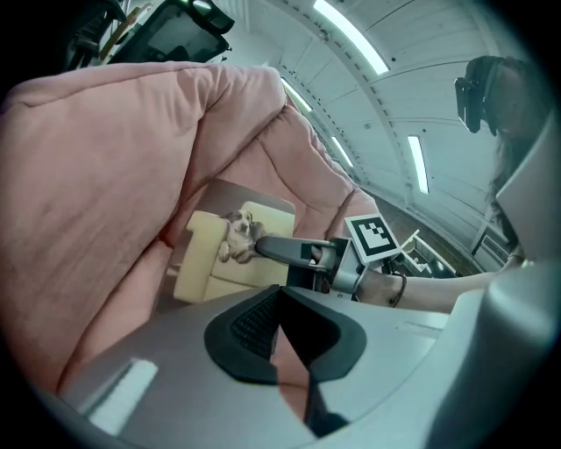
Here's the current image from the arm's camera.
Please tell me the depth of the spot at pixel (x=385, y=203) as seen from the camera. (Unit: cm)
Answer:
391.6 cm.
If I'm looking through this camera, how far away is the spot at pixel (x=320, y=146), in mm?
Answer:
364 mm.
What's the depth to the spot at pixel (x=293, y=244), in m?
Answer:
0.176 m.
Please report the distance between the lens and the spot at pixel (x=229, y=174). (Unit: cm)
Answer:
26.0 cm.
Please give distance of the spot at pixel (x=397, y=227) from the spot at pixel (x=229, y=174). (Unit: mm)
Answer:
4697 mm.
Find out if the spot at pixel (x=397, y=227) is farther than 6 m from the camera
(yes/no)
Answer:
No.
